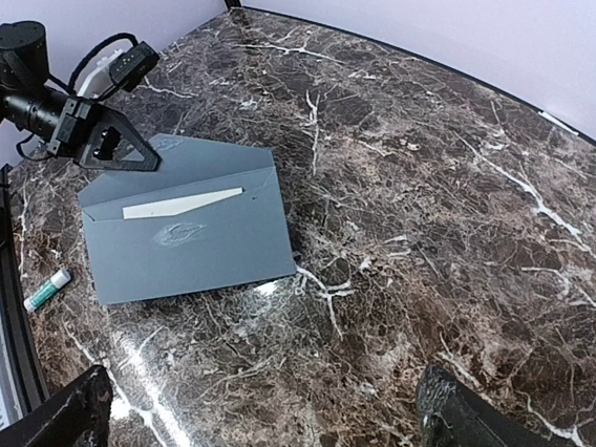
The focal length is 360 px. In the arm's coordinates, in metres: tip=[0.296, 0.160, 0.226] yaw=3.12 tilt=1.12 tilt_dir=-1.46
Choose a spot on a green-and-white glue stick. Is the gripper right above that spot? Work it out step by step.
Green-and-white glue stick: at (52, 285)
Spot straight below the gripper: (332, 422)
Gap right in the image ≈ -0.354 m
Gap up in the image ≈ 0.156 m
Image right, in the arm's axes = (cos(yaw), sin(yaw)) = (cos(3.12), sin(3.12)) = (-1.000, 0.022)
Image up, in the arm's axes = (-sin(yaw), cos(yaw)) = (-0.022, -1.000)
Move = gap right × image right + gap up × image up = -0.354 × (-1.000, 0.022) + 0.156 × (-0.022, -1.000) = (0.351, -0.164) m
Goal = tip + move = (0.296, 0.160) + (0.351, -0.164) = (0.647, -0.004) m
Length of the move = √(0.351² + (-0.164)²) = 0.387 m
Lined up (within 0.02 m)? 0.387 ≥ 0.02, so no
